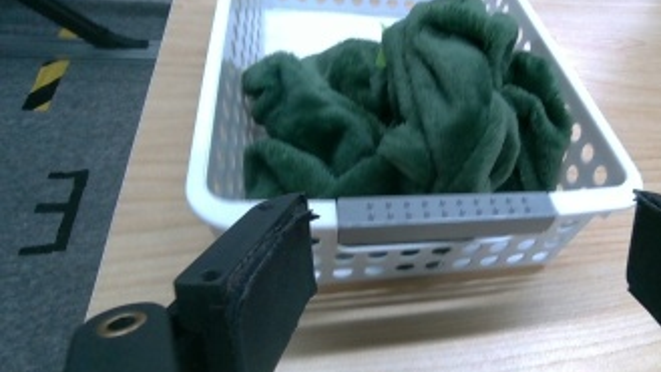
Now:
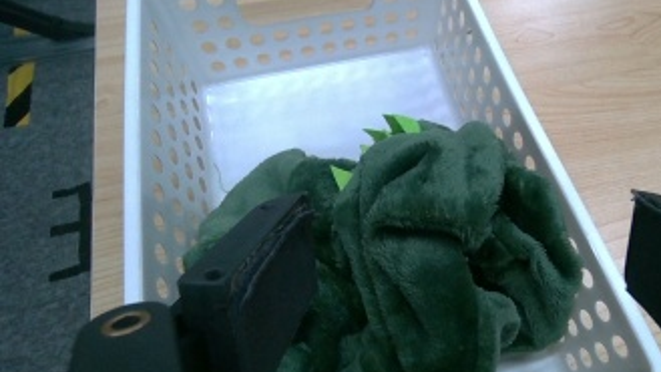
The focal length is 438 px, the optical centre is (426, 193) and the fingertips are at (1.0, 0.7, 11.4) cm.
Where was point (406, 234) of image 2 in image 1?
[444, 36]
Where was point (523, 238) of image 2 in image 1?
[526, 94]
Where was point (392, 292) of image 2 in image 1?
[426, 71]
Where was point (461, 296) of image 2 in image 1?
[480, 77]
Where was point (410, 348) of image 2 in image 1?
[435, 112]
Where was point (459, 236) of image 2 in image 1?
[485, 38]
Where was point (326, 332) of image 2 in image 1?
[352, 147]
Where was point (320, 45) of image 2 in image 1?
out of view
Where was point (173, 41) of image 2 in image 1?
out of view
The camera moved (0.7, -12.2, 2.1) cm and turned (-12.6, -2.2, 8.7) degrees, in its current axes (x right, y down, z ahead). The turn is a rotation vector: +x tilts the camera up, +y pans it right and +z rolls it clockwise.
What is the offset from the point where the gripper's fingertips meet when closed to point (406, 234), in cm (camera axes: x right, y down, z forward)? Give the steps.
Same point in image 1: (444, 36)
Lens distortion: small
Without the rotation = (444, 36) rotated by (12.6, 2.2, -8.7) degrees = (429, -87)
Parallax in y = -87 − 234 = -321 px
Pixels from centre = -87 − 193 = -280 px
Depth = (focal length × move down − pixels from centre × move ahead) ÷ parallax = (438 × (-12.2) − (-280) × 2.1) ÷ (-321) = (-5343.6 − (-588)) ÷ (-321) = -4755.6 ÷ (-321) = 14.8 cm
Right of the camera = (x − centre x) × depth ÷ focal length = (406 − 426) × 14.8 ÷ 438 = -0.7 cm
Down from the camera = (y − centre y) × depth ÷ focal length = (234 − 193) × 14.8 ÷ 438 = 1.4 cm
Offset = (right, down, depth) − fingertips = (-0.7, 1.4, 14.8) − (1.0, 0.7, 11.4) = (-1.7, 0.7, 3.4) cm
Would closing now pinch that exact spot? no
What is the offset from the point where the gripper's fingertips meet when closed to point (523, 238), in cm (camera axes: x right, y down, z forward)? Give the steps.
Same point in image 1: (526, 94)
Lens distortion: small
Without the rotation = (526, 94) rotated by (12.6, 2.2, -8.7) degrees = (528, -33)
Parallax in y = -33 − 238 = -271 px
Pixels from centre = -33 − 193 = -226 px
Depth = (focal length × move down − pixels from centre × move ahead) ÷ parallax = (438 × (-12.2) − (-226) × 2.1) ÷ (-271) = (-5343.6 − (-474.6)) ÷ (-271) = -4869 ÷ (-271) = 18.0 cm
Right of the camera = (x − centre x) × depth ÷ focal length = (523 − 426) × 18.0 ÷ 438 = 4.0 cm
Down from the camera = (y − centre y) × depth ÷ focal length = (238 − 193) × 18.0 ÷ 438 = 1.8 cm
Offset = (right, down, depth) − fingertips = (4.0, 1.8, 18.0) − (1.0, 0.7, 11.4) = (3.0, 1.1, 6.6) cm
Would closing now pinch that exact spot? no
